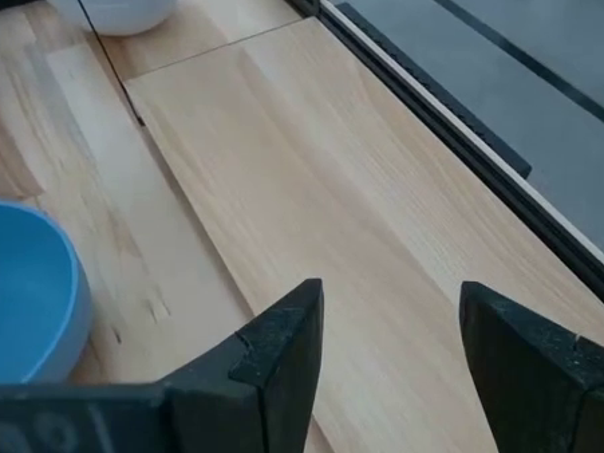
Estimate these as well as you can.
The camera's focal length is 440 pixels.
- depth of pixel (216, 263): 35.1 centimeters
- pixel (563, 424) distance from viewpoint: 6.0 centimeters
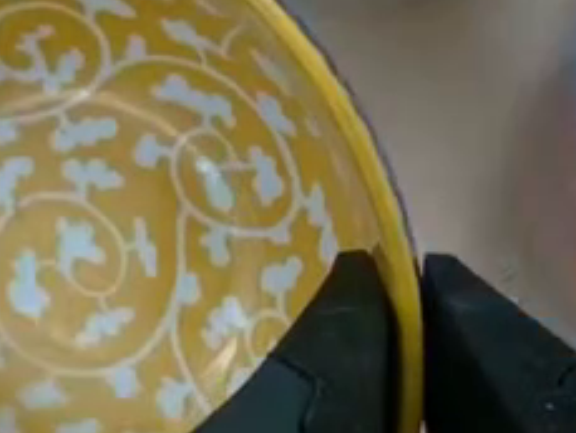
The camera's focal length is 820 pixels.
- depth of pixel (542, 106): 29.4 centimeters
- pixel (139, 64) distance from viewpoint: 15.3 centimeters
